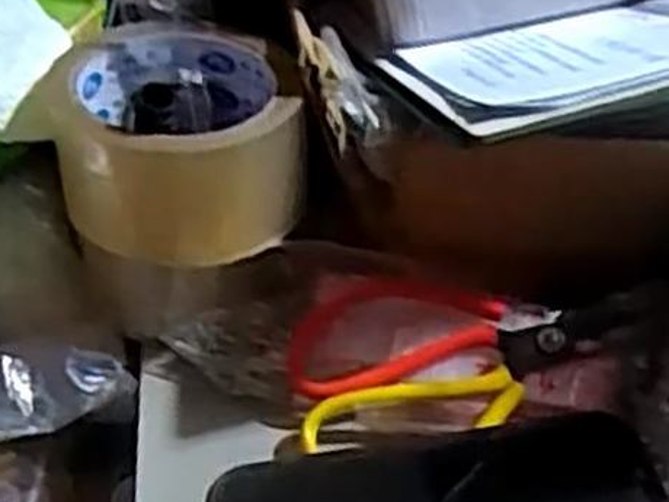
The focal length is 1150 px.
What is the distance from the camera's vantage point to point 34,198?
52.4cm

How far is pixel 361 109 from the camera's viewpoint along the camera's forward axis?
466 mm

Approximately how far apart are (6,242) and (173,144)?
0.378ft

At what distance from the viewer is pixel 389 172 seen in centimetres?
46.8

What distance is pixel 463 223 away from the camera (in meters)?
0.477

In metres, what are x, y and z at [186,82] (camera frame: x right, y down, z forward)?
(-0.059, -0.070, 0.508)

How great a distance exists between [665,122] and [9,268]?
0.921 ft

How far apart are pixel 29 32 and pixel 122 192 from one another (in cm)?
8.5

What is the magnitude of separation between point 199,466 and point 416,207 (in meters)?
0.134

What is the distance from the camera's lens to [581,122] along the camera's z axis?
42.5 cm

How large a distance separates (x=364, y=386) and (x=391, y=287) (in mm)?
45

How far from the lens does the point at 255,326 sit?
49.3 cm

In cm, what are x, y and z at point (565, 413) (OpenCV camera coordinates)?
(9.2, 6.5, 45.0)

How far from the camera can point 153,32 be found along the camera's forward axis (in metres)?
0.497

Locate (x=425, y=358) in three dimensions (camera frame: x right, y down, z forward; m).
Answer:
(0.038, 0.044, 0.472)

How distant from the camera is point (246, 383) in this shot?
489 mm

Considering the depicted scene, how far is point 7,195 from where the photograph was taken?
0.525m
